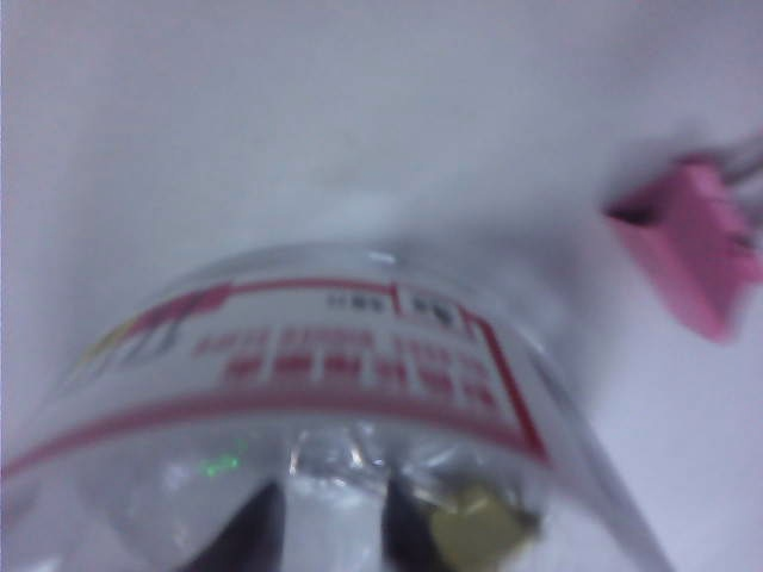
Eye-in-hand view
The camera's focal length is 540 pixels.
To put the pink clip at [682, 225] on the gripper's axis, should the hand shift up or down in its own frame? up
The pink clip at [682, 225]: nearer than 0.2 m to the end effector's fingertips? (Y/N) Y
